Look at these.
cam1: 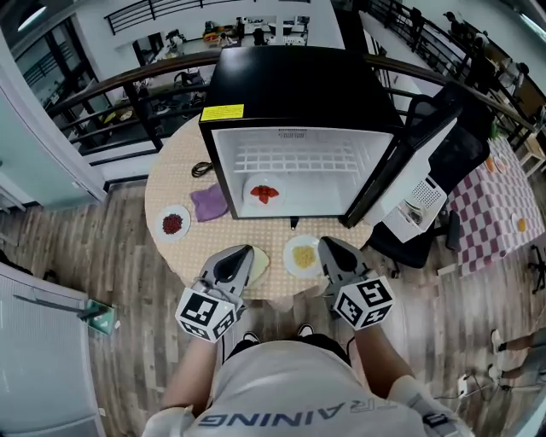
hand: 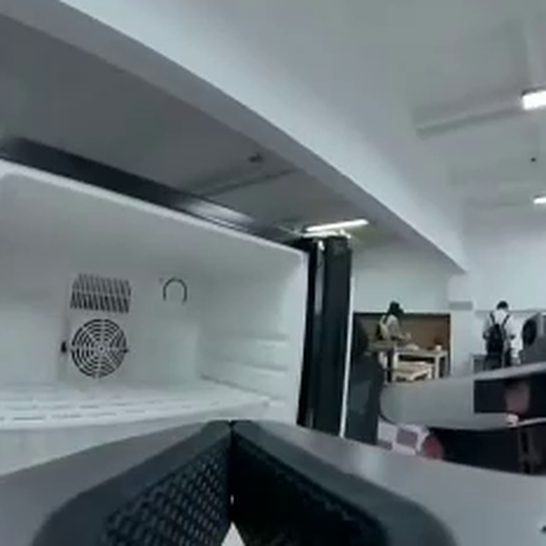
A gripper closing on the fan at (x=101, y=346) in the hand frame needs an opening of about 83 mm.
